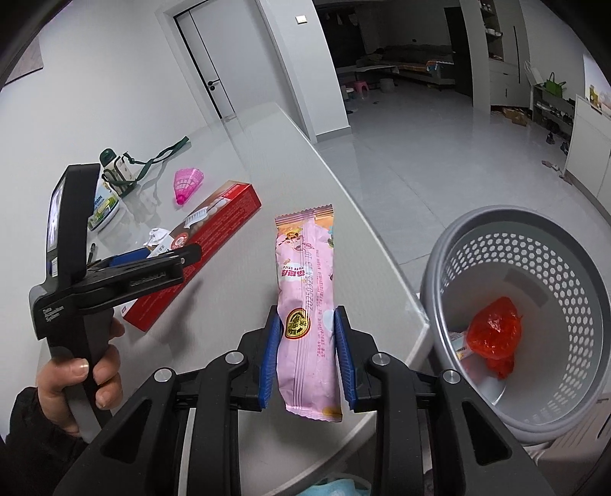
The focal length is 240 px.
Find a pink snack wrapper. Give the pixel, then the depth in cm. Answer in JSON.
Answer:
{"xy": [305, 289], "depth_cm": 11.6}

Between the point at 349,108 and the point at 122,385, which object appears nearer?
the point at 122,385

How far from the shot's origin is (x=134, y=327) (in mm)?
222

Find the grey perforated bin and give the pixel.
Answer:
(535,321)

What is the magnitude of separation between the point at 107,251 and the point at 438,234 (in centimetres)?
133.9

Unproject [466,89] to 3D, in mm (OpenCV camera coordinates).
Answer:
(2645, -2833, 2404)

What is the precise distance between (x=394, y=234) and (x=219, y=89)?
88.11 inches

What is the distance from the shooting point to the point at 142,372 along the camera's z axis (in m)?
0.179

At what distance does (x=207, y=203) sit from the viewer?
263mm

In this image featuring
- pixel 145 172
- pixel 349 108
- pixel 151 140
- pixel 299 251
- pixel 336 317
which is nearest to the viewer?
pixel 336 317

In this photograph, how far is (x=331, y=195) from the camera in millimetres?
264

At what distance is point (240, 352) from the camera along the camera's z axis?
0.080 meters

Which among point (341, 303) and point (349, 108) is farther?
point (349, 108)

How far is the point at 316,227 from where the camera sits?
0.484 feet

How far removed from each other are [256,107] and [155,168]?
19.23 inches

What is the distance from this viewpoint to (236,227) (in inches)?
10.53

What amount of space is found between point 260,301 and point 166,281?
82mm

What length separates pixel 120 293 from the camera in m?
0.114

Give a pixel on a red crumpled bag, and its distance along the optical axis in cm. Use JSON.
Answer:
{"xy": [495, 331], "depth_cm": 26.1}

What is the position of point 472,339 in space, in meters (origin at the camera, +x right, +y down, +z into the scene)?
(0.273, 0.129, 0.297)
